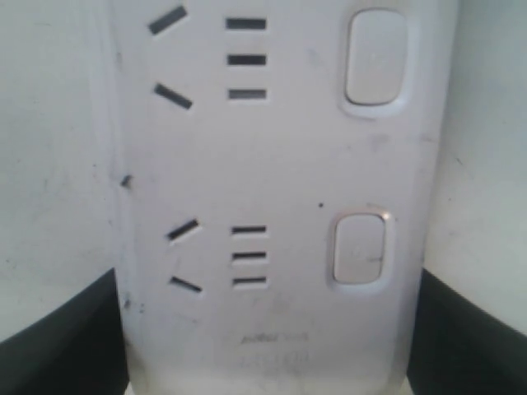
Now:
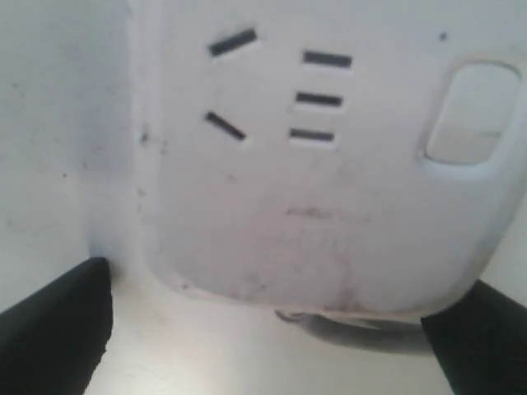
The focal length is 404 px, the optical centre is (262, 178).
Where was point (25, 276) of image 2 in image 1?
out of view
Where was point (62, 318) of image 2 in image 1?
on the gripper
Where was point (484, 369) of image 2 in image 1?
on the gripper
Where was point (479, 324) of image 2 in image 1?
on the gripper
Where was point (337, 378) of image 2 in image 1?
out of view
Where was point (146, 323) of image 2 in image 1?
out of view
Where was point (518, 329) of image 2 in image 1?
on the gripper
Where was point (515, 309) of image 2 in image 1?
on the gripper
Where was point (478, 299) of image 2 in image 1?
on the gripper
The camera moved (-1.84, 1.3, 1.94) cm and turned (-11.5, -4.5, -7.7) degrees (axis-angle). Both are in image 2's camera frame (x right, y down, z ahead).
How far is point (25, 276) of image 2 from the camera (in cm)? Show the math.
Match in image 1: out of view, so can't triangulate
Estimated depth ~ 12.9 cm
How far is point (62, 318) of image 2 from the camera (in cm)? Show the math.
Match in image 1: it moves with the camera, so can't triangulate
Estimated depth ~ 9.3 cm
